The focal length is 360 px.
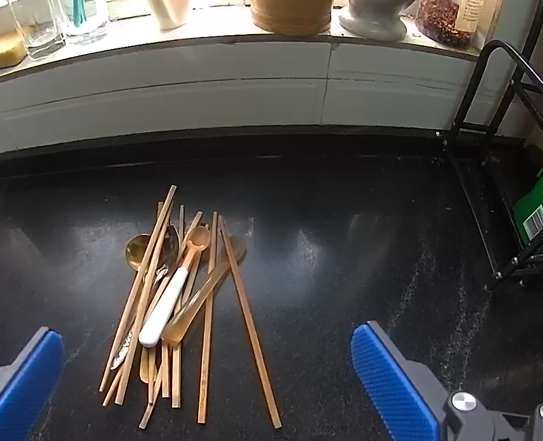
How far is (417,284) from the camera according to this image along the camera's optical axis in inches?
15.33

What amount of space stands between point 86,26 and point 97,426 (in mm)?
454

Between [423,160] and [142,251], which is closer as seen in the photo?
[142,251]

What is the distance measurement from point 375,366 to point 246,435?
0.249 m

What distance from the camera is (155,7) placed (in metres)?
0.333

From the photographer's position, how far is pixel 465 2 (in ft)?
1.056

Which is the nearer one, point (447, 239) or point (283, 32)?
point (283, 32)

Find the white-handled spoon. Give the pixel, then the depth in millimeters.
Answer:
[170, 297], 347 millimeters

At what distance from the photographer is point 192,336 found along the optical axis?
341 millimetres

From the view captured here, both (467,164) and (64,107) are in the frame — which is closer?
(64,107)

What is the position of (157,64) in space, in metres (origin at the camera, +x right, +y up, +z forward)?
(-0.126, 0.183, 0.369)

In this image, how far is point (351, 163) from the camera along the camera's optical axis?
0.490 meters

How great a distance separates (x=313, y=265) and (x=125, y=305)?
213mm

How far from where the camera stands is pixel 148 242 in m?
0.370

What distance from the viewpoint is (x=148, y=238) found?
0.373 metres

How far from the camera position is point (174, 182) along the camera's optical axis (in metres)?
0.455

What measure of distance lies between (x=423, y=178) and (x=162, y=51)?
15.25 inches

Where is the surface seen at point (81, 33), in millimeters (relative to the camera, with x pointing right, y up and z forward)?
(-220, 234, 343)
